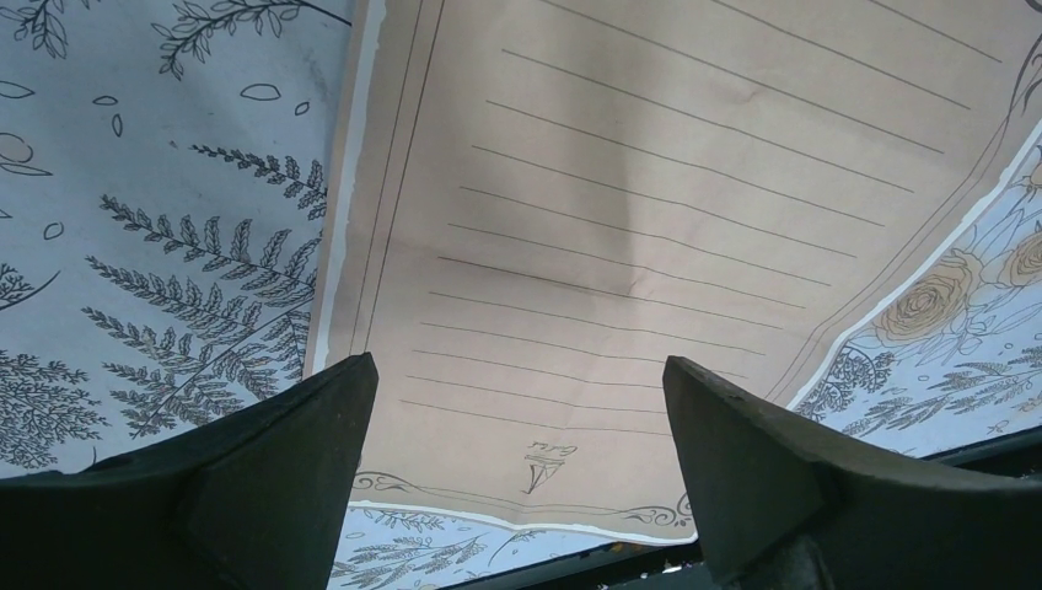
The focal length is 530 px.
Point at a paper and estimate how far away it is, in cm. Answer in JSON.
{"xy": [664, 177], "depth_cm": 14.9}
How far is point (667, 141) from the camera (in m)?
0.143
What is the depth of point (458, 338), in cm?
17.3
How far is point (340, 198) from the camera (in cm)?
13.9
